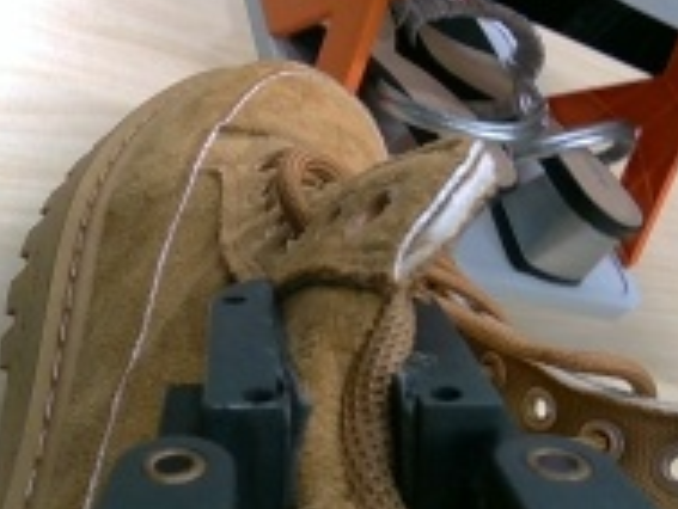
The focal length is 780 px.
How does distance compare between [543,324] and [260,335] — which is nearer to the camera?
[260,335]

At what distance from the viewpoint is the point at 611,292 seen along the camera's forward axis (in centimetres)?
47.6

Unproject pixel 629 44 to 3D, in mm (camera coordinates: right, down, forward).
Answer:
(536, -390, 1534)

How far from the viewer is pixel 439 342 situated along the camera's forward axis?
9.7 centimetres

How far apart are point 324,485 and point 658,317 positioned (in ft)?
1.573

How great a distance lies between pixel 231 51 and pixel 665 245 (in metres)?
0.352

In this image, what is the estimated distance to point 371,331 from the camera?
9.8 centimetres

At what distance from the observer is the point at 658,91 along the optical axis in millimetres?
502

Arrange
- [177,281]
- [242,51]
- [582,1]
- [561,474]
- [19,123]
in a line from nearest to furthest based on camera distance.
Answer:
[561,474], [177,281], [19,123], [242,51], [582,1]

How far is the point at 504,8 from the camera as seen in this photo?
514 millimetres

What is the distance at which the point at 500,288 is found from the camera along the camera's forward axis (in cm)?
41.6

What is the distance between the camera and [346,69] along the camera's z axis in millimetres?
355

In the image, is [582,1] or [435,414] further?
[582,1]

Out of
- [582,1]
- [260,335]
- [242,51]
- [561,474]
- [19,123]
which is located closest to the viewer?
[561,474]

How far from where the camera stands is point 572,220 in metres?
0.411

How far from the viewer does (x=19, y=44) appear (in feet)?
1.063

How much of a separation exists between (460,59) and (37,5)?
26.3 centimetres

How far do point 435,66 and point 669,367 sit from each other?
0.229 meters

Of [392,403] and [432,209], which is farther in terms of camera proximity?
[432,209]

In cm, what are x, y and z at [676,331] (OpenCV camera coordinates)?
(21.4, 5.0, 52.2)

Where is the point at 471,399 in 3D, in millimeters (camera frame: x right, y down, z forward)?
(14, 15, 83)
